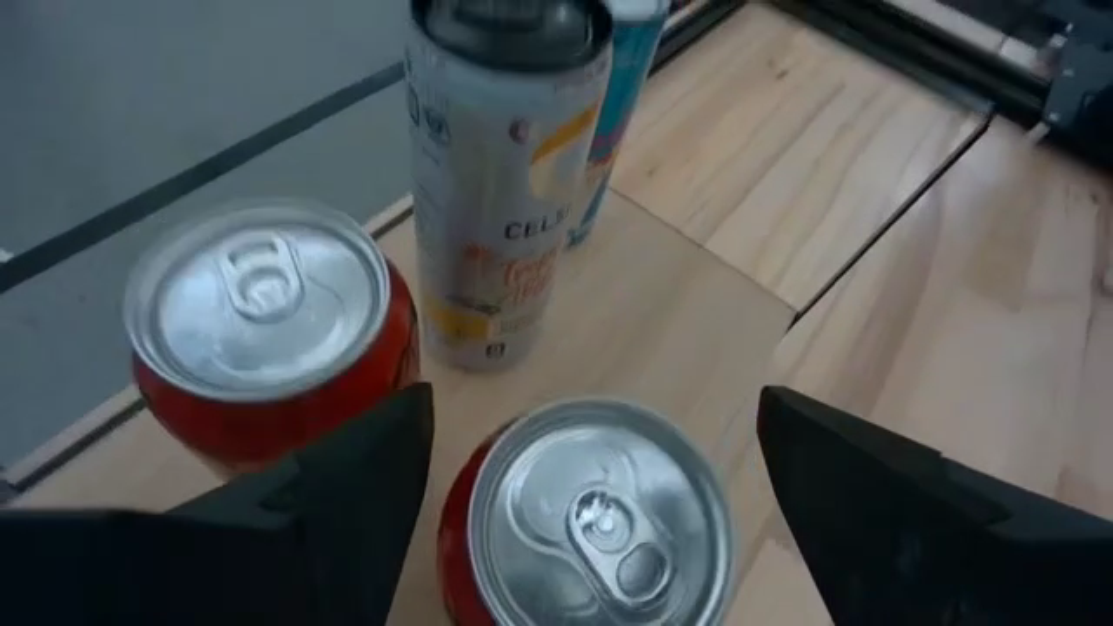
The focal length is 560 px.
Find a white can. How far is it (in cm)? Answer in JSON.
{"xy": [505, 174], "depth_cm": 15.8}
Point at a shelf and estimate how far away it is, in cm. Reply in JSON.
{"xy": [670, 339], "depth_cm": 28.9}
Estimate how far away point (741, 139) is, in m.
0.466
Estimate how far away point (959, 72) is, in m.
0.571
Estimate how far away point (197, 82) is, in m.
1.570
